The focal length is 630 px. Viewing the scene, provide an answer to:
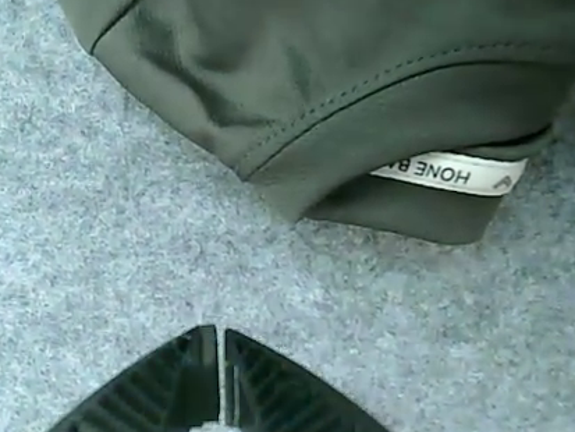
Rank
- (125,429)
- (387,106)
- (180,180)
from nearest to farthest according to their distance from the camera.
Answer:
1. (125,429)
2. (387,106)
3. (180,180)

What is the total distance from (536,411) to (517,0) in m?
0.12

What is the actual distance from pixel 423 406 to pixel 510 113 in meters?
0.10

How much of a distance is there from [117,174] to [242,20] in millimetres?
65

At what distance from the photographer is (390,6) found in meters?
0.15

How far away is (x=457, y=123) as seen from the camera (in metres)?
0.16

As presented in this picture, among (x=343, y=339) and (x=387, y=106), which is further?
(x=343, y=339)

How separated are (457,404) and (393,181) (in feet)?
0.27

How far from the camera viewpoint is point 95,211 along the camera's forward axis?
19.9 cm

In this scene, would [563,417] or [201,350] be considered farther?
[563,417]

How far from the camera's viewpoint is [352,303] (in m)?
0.20

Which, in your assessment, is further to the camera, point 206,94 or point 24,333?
point 24,333

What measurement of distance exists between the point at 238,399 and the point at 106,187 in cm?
10.3

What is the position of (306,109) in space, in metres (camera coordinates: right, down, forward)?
(0.005, -0.027, 0.162)

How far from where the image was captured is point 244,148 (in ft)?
0.53

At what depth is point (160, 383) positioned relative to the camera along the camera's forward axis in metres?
0.11

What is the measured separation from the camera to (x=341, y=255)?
0.20 metres

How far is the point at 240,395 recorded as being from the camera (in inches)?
4.63

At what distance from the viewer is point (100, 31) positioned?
0.551ft

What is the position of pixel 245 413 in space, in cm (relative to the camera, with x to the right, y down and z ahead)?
(-0.8, 3.6, 11.2)

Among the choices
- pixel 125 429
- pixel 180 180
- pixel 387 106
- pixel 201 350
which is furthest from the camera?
pixel 180 180

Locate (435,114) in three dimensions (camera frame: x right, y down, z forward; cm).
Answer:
(3.6, -2.4, 15.6)

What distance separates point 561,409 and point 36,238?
6.91 inches
